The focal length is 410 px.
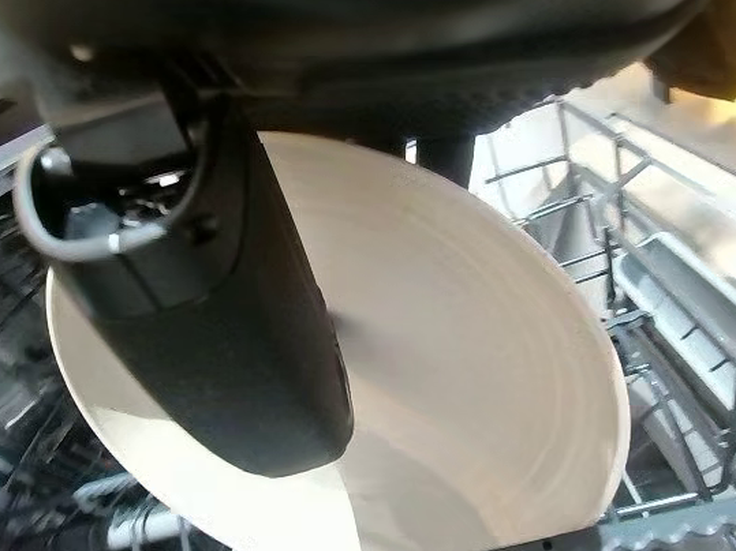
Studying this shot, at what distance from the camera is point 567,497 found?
0.457ft

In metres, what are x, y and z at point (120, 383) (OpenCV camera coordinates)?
(-0.099, 0.043, 0.158)

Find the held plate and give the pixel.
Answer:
(482, 379)

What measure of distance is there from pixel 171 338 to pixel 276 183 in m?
0.03

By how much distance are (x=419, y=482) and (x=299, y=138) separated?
0.14 m

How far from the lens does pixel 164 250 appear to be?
0.171ft

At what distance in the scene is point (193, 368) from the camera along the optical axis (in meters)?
0.06

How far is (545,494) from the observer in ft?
0.47

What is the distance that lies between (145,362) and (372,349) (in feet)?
0.27

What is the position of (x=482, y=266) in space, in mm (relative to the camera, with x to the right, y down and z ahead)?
(29, -2, 108)

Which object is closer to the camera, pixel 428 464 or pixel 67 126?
pixel 67 126

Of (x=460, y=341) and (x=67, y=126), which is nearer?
(x=67, y=126)

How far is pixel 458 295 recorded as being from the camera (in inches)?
4.57

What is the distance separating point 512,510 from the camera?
15.0cm

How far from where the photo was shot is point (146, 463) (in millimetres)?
184

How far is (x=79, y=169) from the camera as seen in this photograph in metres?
0.06

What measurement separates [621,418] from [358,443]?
8.8 cm

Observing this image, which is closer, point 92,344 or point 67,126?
point 67,126
